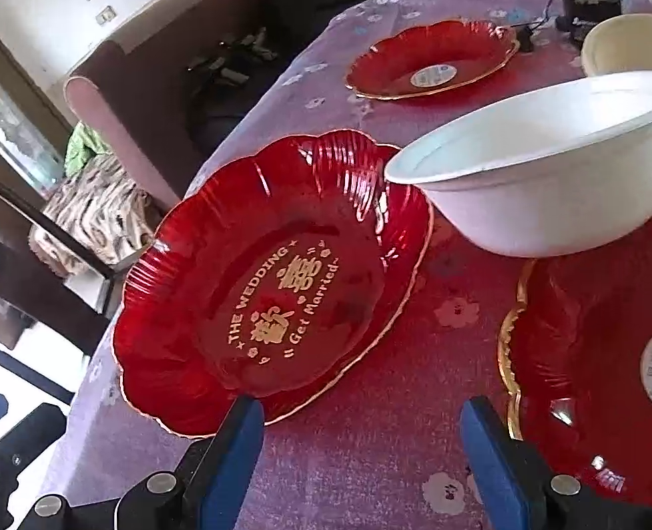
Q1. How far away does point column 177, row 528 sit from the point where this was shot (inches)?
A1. 2.5 in.

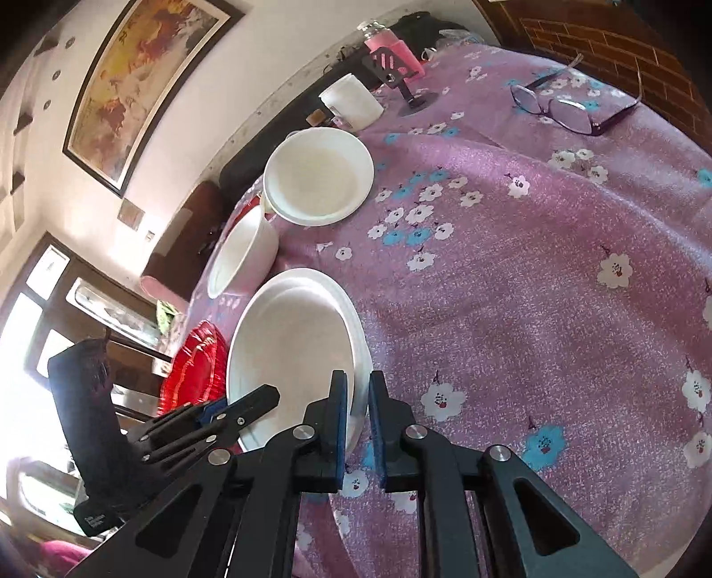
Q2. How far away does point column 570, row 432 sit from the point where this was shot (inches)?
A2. 3.5 in.

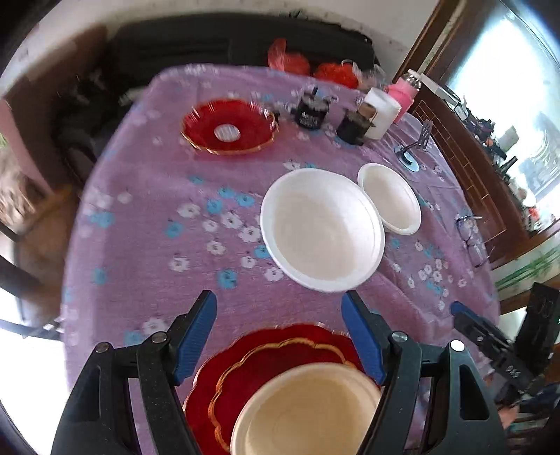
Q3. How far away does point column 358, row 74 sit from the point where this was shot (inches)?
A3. 38.0 in.

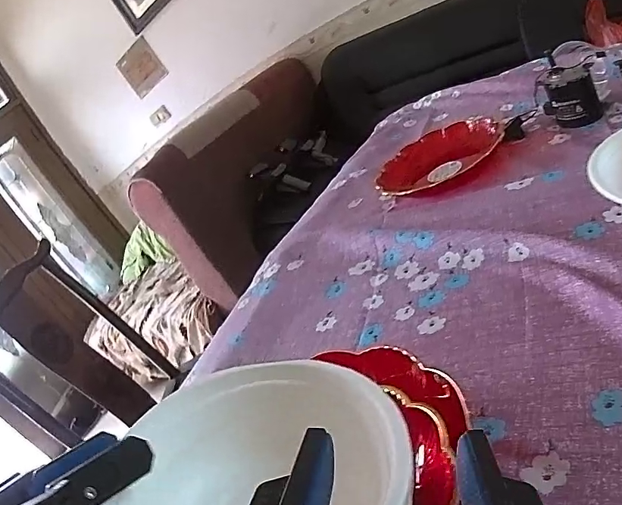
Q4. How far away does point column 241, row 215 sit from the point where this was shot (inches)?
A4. 63.0 in.

